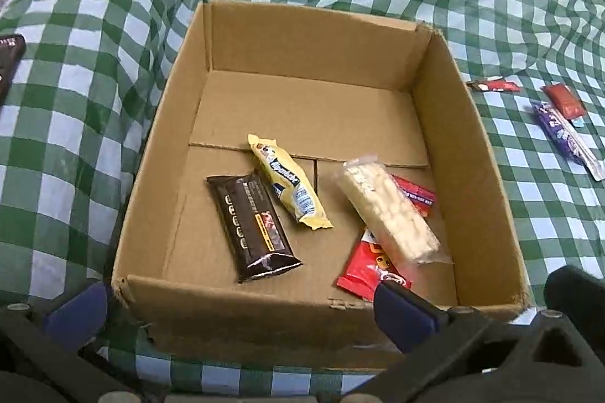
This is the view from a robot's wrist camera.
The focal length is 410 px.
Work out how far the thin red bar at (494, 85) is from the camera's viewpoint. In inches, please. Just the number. 20.6
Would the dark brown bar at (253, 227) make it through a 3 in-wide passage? yes
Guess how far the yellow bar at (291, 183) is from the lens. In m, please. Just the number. 0.361
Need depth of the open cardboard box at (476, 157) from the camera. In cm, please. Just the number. 31.4
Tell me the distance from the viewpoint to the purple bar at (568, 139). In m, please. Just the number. 0.444
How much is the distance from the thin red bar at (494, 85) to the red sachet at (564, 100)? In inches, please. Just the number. 5.5
